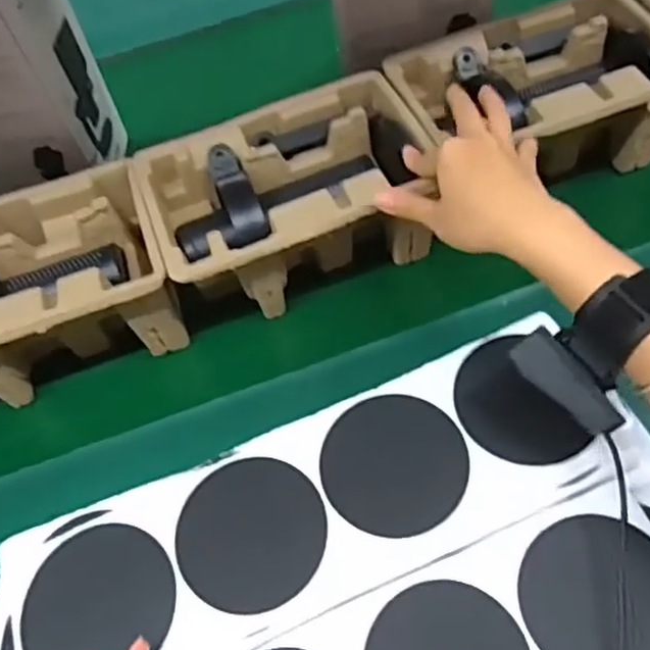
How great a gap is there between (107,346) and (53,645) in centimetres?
25.4

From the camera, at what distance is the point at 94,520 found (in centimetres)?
43.7

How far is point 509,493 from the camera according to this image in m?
0.429

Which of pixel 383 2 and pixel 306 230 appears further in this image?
pixel 383 2

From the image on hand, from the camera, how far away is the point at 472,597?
0.409 metres

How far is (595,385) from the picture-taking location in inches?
14.78

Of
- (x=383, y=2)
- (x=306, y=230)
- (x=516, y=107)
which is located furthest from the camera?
(x=383, y=2)

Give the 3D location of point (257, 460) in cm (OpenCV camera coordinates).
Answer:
(-4.5, 9.1, 44.8)

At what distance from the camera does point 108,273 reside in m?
0.521

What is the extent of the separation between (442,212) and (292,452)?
18.9cm

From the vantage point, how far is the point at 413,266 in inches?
23.22

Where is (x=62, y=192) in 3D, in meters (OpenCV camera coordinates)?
(-0.219, -0.111, 0.553)

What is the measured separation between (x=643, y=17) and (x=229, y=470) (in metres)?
0.506

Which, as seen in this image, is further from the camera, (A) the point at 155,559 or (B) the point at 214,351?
(B) the point at 214,351

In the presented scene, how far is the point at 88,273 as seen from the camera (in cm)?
48.3

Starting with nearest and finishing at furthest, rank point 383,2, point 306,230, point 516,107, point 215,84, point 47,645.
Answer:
point 47,645, point 306,230, point 516,107, point 383,2, point 215,84

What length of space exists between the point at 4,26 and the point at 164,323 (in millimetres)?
258

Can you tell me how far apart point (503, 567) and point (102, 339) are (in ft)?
1.204

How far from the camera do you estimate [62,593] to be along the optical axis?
411mm

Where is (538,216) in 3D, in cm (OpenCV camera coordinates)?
(12.8, -6.5, 40.0)

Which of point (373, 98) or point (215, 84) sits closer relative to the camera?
point (373, 98)

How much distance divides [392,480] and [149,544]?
15.9 cm

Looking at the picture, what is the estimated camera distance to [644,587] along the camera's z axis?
39.5cm
